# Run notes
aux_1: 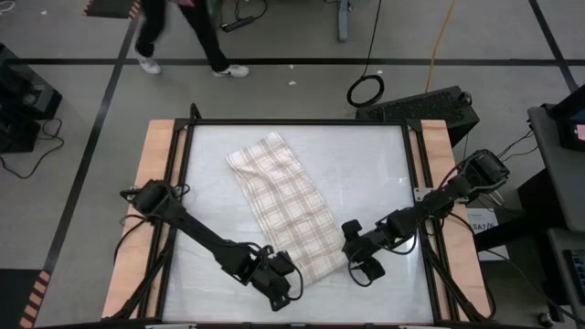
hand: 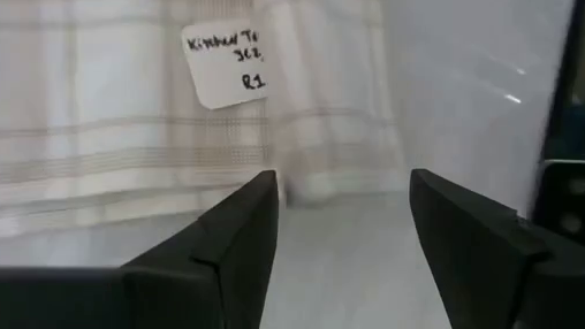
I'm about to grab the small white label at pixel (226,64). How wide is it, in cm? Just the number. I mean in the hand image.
3.1

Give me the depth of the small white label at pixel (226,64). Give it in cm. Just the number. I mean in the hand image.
15.6

